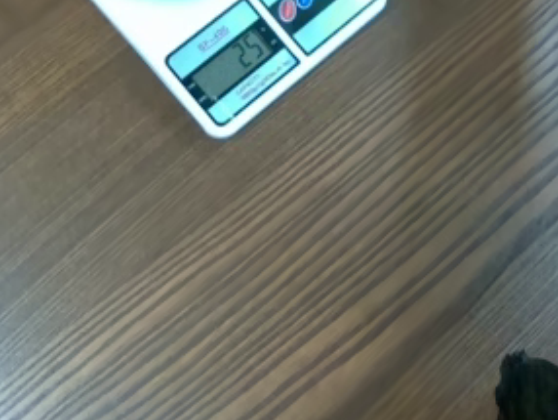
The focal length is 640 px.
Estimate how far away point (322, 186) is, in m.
0.400
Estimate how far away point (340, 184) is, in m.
0.401
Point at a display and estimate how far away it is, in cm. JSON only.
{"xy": [246, 51], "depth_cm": 39.5}
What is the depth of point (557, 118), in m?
0.418
